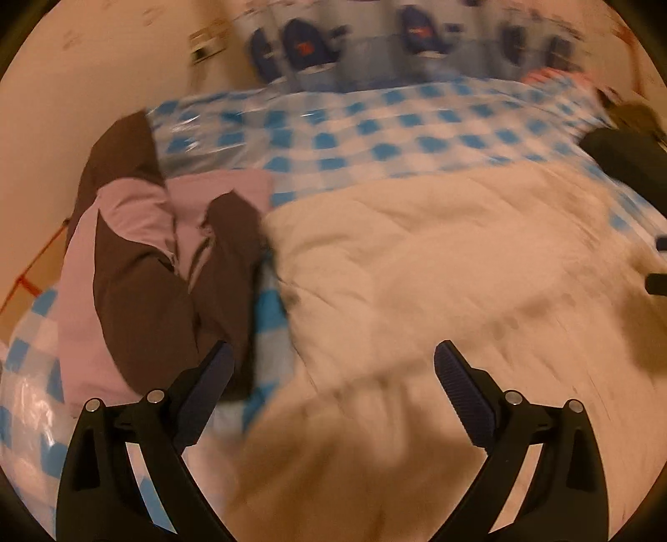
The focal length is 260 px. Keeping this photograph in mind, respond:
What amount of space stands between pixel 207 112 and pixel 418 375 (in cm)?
66.9

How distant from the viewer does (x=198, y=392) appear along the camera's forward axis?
0.234 feet

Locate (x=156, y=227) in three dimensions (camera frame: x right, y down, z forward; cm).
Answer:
(-16.1, -3.9, 19.3)

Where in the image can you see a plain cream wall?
[104,75]

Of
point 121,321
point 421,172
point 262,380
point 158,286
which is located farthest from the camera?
point 421,172

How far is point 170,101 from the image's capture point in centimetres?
49.8

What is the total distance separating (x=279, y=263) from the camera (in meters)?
0.221

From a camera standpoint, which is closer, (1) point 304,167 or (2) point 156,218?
(2) point 156,218

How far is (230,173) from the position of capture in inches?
12.00

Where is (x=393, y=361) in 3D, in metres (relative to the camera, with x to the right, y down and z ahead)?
(0.041, 0.060, 0.158)

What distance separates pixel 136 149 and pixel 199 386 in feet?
0.903

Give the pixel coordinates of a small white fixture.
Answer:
[206, 45]

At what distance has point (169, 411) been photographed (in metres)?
0.058

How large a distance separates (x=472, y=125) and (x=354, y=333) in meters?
0.614

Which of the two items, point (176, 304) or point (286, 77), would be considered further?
point (286, 77)

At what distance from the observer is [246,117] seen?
0.522 meters

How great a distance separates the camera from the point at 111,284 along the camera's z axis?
0.415 ft

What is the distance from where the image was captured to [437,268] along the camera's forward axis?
20.8cm

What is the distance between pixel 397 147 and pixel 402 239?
0.355 metres
